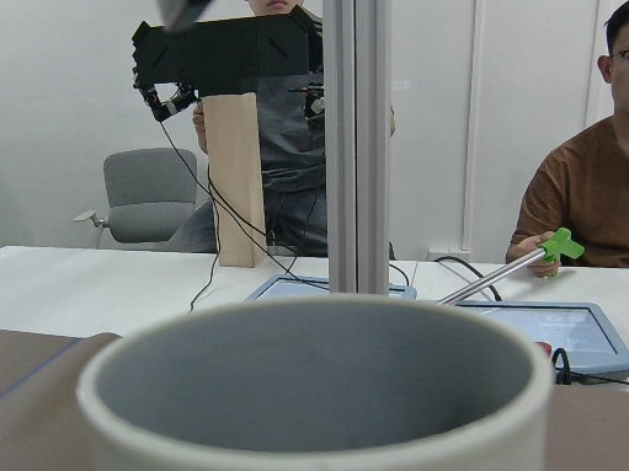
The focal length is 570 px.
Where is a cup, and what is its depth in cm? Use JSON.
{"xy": [332, 432], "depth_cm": 15.7}
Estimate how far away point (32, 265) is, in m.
1.51
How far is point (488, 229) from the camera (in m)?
2.42
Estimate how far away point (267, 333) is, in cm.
15.3
